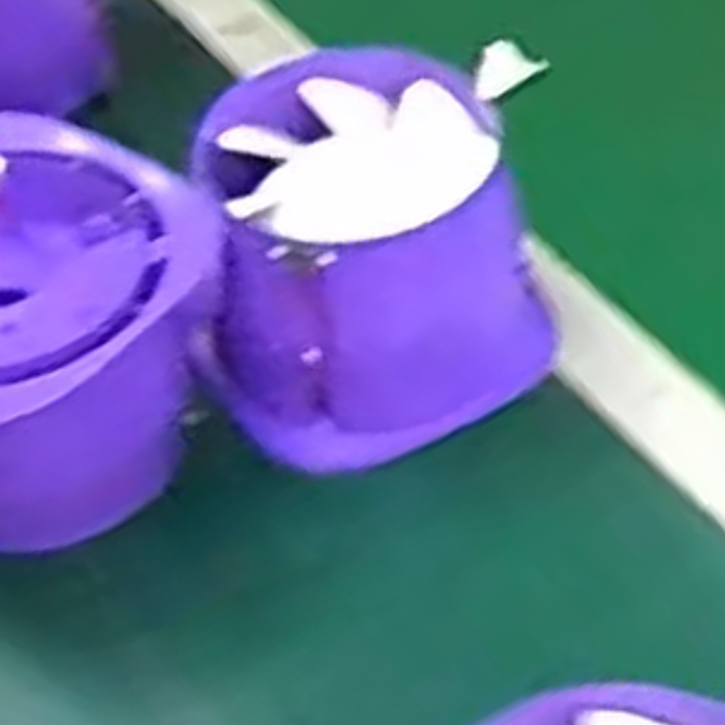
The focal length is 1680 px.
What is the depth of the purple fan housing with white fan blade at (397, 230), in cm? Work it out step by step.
Edge pixels: (373, 47), (373, 467)
Physical size ≈ 16.6 cm
Apparent size = 467 - 47 = 420 px
Depth = focal length × physical size / apparent size = 1680 × 16.6 / 420 = 66.4 cm
